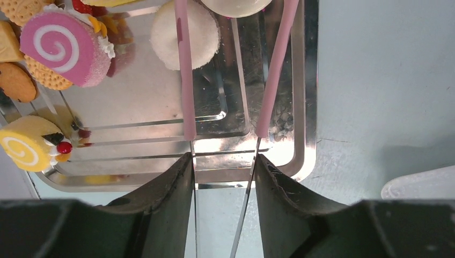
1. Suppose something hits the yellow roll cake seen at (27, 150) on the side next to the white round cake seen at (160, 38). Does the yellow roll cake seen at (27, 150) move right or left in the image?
left
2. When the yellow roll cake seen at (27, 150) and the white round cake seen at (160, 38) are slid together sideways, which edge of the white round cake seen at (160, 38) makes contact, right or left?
left
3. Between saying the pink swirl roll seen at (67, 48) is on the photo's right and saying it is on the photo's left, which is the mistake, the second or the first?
the first
